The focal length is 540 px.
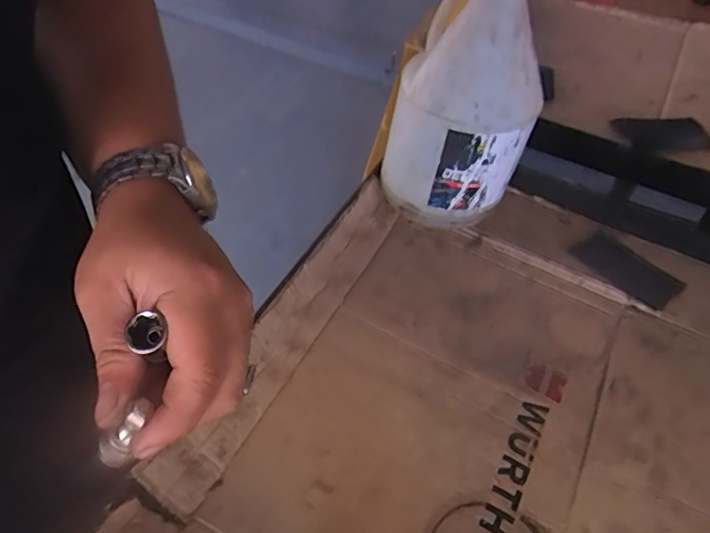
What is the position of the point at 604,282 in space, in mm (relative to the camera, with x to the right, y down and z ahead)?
(274, 20, 628)

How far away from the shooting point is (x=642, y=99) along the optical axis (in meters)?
0.845

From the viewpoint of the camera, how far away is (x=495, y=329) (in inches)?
22.41

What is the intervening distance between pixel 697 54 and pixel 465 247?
23.67 inches

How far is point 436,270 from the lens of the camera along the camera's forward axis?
62.1 centimetres

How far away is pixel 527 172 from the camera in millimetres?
716

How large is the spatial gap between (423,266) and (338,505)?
0.284m

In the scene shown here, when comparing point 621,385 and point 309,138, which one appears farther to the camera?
point 309,138

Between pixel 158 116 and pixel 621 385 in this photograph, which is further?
pixel 621 385

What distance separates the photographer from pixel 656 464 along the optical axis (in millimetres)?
488

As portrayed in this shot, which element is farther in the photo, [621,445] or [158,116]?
[621,445]

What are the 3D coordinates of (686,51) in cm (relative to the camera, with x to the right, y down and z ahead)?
(53.6, -35.0, 95.6)

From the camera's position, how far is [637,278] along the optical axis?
635 mm

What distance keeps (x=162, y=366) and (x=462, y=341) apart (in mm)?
375

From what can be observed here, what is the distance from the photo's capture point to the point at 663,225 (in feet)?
2.235

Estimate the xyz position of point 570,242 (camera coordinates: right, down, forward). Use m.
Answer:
(0.253, -0.027, 0.669)

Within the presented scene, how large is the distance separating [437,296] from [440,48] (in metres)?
0.253

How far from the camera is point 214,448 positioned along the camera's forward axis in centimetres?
44.5

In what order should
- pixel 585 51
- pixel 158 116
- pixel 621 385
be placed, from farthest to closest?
1. pixel 585 51
2. pixel 621 385
3. pixel 158 116

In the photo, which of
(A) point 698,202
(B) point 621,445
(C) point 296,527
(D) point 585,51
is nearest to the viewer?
(C) point 296,527

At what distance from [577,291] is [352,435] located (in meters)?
0.308

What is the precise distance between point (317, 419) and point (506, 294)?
0.811 feet

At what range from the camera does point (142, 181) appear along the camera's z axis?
27.4 cm
